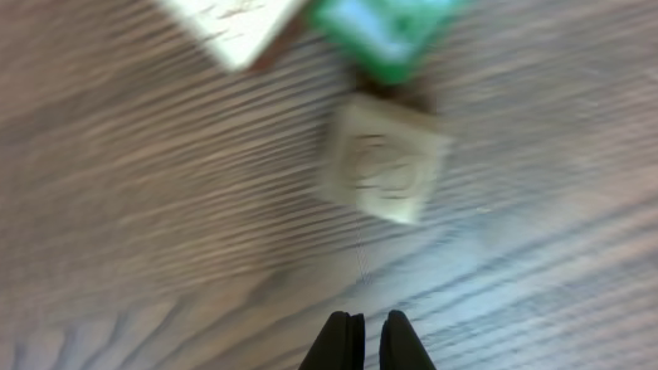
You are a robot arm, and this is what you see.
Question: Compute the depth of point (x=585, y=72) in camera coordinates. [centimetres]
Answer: 12.5cm.

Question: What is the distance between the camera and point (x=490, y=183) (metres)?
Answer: 0.142m.

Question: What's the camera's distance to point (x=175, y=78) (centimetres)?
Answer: 15.0cm.

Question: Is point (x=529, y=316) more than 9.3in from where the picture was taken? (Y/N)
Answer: N.

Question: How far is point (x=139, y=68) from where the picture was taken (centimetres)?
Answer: 15.1cm.

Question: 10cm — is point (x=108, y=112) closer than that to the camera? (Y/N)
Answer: N.

